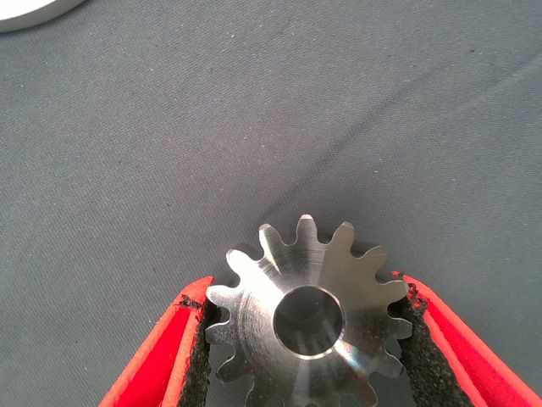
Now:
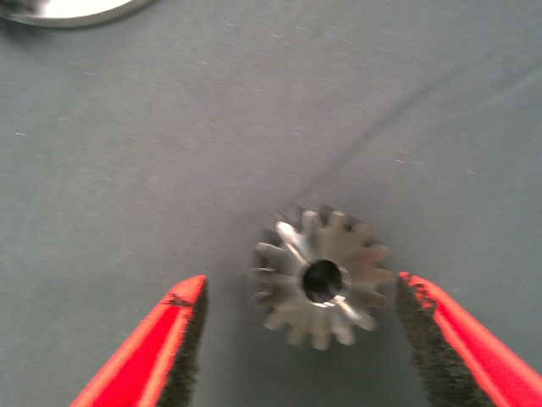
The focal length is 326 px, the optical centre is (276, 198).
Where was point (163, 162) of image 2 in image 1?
[114, 183]
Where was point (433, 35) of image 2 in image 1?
[411, 28]
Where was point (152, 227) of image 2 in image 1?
[108, 254]
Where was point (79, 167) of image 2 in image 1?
[21, 192]
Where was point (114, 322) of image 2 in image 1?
[73, 355]
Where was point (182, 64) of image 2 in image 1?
[129, 71]
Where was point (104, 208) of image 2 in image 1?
[53, 235]
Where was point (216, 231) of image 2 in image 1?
[177, 254]
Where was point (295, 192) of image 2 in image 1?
[262, 209]
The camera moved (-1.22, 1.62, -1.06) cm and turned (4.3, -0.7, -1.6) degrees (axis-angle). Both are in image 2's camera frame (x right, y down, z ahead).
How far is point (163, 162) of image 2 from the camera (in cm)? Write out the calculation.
In image 1: (114, 183)
Lens distortion: small
Corrected for the turn = (114, 183) rotated by (-4.3, 0.7, 1.6) degrees = (119, 203)
Shift in x = 119 - 163 = -44 px
Pixels from centre = 119 - 276 = -157 px
Depth = (focal length · move right - pixels from centre · move ahead) / shift = (326 · (-1.22) - (-157) · (-1.06)) / (-44) = (-397.72 - 166.42) / (-44) = -564.14 / (-44) = 12.8 cm
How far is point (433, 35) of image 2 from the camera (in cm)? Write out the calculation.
In image 1: (411, 28)
Lens distortion: small
Corrected for the turn = (411, 28) rotated by (-4.3, 0.7, 1.6) degrees = (415, 61)
Shift in y = 61 - 35 = 26 px
Pixels from centre = 61 - 198 = -137 px
Depth = (focal length · move down - pixels from centre · move ahead) / shift = (326 · 1.62 - (-137) · (-1.06)) / 26 = (528.12 - 145.22) / 26 = 382.9 / 26 = 14.7 cm
